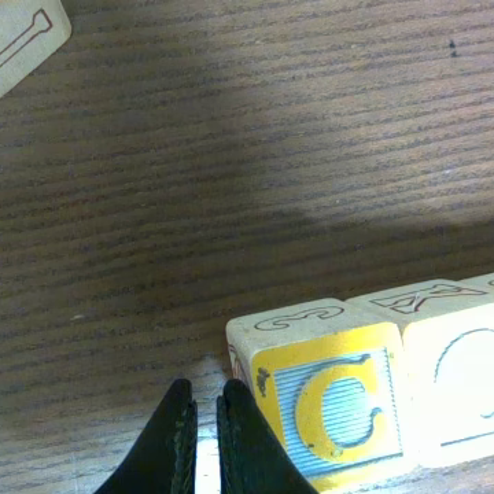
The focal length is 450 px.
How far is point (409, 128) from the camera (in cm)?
11.4
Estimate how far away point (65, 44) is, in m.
0.104
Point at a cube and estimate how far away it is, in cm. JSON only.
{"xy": [314, 349], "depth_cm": 8.2}
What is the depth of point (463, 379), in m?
0.085
